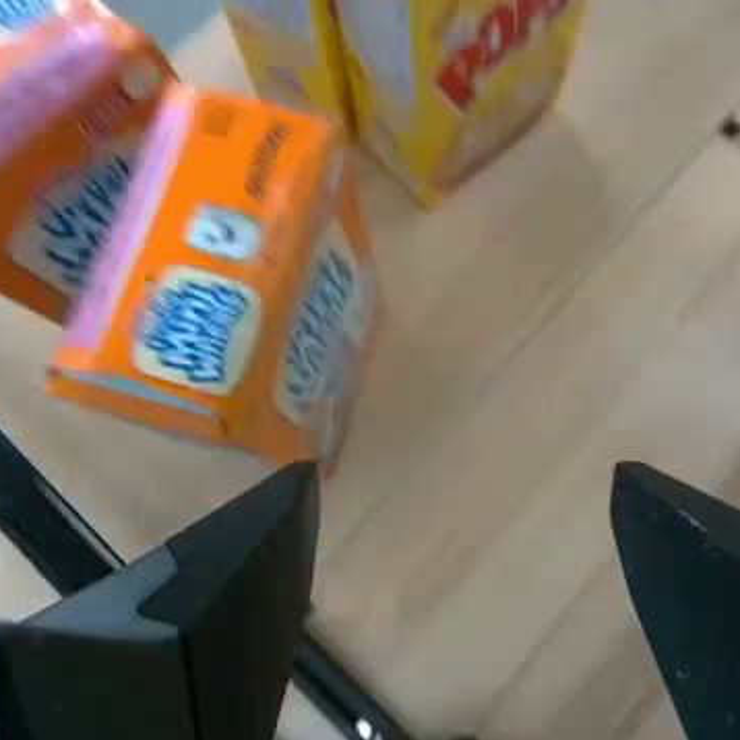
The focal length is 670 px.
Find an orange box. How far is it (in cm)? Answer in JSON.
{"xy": [218, 327], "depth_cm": 12.8}
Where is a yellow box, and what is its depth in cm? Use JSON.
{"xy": [288, 34], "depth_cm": 21.3}
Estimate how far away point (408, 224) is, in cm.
26.5
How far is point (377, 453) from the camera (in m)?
0.248
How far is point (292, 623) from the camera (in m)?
0.090
